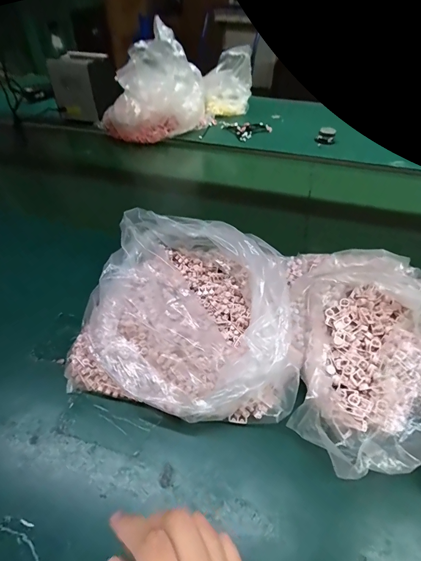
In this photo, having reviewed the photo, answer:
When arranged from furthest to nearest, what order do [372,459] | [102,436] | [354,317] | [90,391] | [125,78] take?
[125,78], [354,317], [90,391], [102,436], [372,459]

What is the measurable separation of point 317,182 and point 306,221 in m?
0.19

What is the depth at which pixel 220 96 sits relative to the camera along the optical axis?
93.8cm

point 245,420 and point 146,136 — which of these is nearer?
point 245,420

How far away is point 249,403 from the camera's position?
32.8 centimetres

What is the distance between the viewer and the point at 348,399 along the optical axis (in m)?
0.33

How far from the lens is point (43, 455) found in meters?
0.31

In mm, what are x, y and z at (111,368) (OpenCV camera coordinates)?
(-105, 93, 331)

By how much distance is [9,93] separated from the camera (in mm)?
758

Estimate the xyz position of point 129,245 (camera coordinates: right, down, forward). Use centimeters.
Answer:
(-11.1, -4.8, 42.8)

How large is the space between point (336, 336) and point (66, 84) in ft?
2.88

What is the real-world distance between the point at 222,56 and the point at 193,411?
34.07 inches

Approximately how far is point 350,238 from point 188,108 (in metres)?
0.51

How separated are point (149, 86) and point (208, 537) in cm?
84.9

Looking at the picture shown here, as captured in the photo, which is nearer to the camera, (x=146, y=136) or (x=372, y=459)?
(x=372, y=459)

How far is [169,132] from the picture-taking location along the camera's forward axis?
2.696 feet

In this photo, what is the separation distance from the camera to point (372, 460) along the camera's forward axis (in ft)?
0.87

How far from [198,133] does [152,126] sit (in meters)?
0.12

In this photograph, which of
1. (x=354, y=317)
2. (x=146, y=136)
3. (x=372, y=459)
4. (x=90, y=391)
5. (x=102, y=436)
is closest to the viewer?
(x=372, y=459)

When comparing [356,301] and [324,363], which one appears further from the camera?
[356,301]

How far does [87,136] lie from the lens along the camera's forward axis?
2.473ft

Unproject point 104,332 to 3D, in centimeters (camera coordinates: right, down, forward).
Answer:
(-11.8, 5.8, 34.7)

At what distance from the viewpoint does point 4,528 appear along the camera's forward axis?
275mm
